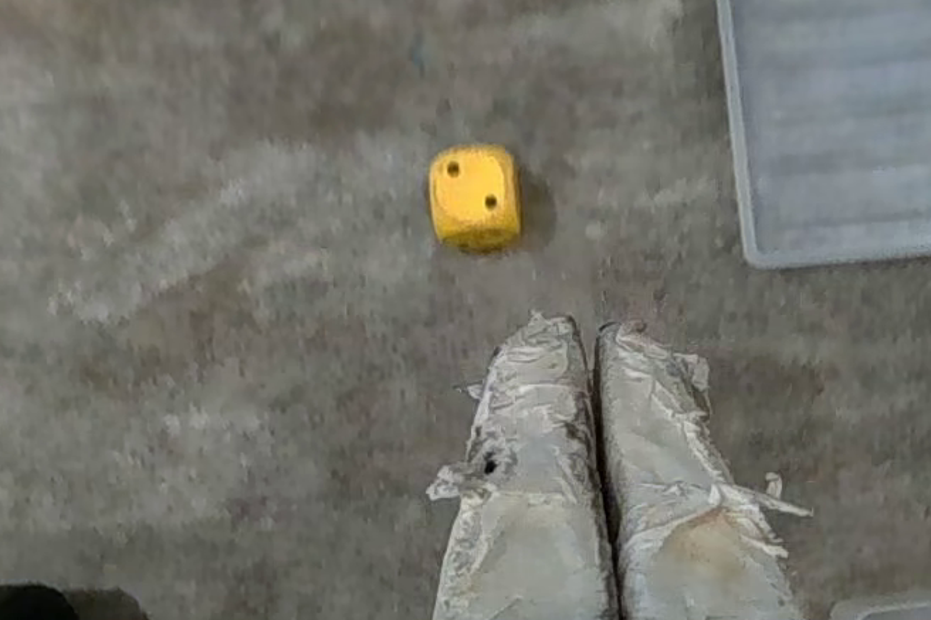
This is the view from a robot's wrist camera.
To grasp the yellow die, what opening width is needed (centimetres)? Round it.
Best guess: 5 cm.
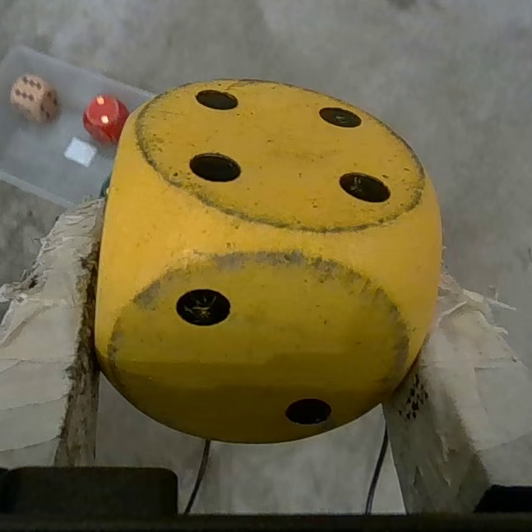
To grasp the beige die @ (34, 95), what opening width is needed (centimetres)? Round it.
Best guess: 7 cm.
